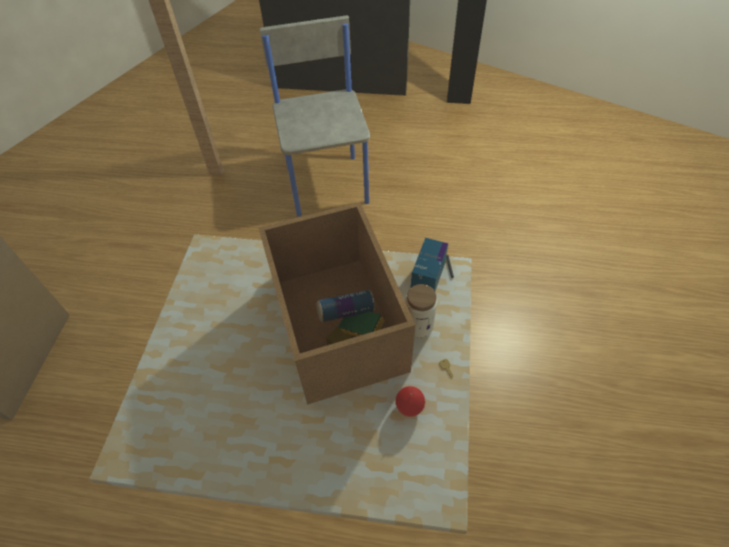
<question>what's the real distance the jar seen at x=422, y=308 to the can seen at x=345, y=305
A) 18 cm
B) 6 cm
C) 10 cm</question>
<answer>A)</answer>
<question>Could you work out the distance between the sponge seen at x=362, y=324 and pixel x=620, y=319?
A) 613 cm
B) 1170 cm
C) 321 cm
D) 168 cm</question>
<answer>D)</answer>
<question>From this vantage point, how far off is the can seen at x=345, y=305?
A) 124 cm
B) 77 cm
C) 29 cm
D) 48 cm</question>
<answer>A)</answer>
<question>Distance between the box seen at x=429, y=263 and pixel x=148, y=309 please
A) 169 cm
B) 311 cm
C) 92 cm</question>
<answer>A)</answer>
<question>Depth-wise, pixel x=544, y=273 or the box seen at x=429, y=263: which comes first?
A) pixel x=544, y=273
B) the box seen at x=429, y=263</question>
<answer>B)</answer>
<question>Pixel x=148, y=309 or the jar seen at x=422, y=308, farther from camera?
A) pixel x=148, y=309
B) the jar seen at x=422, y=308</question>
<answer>A)</answer>
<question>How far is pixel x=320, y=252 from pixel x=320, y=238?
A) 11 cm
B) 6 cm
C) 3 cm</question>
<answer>B)</answer>
